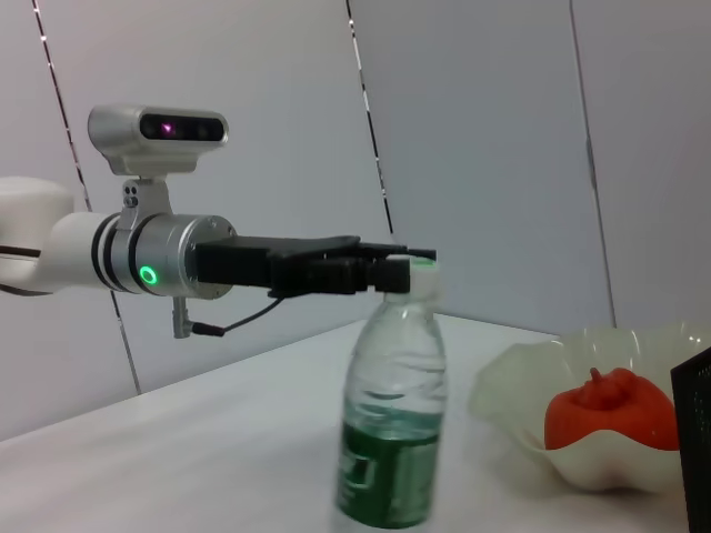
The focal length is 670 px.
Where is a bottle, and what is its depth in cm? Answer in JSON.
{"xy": [396, 382], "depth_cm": 35.7}
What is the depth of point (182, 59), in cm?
84.6
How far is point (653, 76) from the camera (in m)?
0.573
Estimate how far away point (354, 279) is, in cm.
37.2
